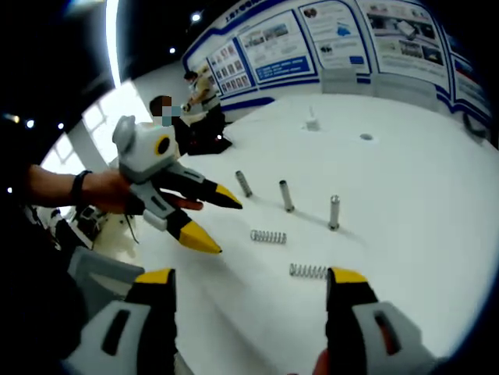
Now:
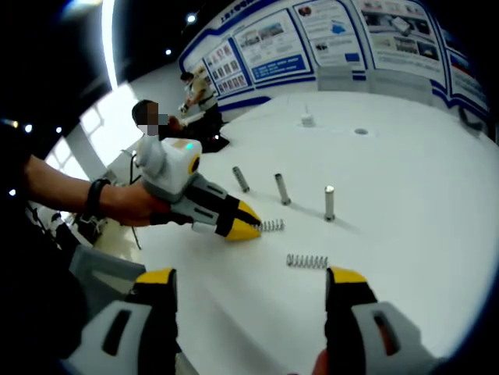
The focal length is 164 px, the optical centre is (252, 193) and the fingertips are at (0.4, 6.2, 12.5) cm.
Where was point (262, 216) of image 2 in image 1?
[264, 222]
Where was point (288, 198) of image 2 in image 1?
[292, 206]
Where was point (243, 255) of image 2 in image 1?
[245, 262]
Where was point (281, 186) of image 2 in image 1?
[285, 193]
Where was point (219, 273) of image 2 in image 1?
[219, 277]
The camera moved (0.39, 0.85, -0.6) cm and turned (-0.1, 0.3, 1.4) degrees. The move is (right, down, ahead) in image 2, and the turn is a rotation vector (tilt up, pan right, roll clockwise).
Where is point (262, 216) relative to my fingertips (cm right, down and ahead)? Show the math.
Same point in image 1: (264, 222)
Lens distortion: small
With the camera's turn undone = (264, 222) rotated by (0.1, -0.3, -1.4) degrees = (264, 221)
Shift in y = 221 - 216 = 5 px, too small to triangulate
Depth by eye ≈ 26.9 cm
Right of the camera = (x - centre x) · depth / focal length = (262 - 252) · 26.9 / 164 = 1.6 cm
Down from the camera = (y - centre y) · depth / focal length = (216 - 193) · 26.9 / 164 = 3.8 cm
From the fingertips = (right, down, depth) - fingertips = (1.6, 3.8, 26.9) - (0.4, 6.2, 12.5) = (1.2, -2.4, 14.4) cm
Between the fingers? no
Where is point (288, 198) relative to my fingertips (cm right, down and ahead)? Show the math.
Same point in image 1: (292, 206)
Lens distortion: small
With the camera's turn undone = (292, 206) rotated by (0.1, -0.3, -1.4) degrees = (291, 205)
Shift in y = 205 - 198 = 7 px, too small to triangulate
Depth by eye ≈ 26.4 cm
Right of the camera = (x - centre x) · depth / focal length = (288 - 252) · 26.4 / 164 = 5.8 cm
Down from the camera = (y - centre y) · depth / focal length = (198 - 193) · 26.4 / 164 = 0.8 cm
From the fingertips = (right, down, depth) - fingertips = (5.8, 0.8, 26.4) - (0.4, 6.2, 12.5) = (5.4, -5.4, 13.9) cm
Between the fingers? no
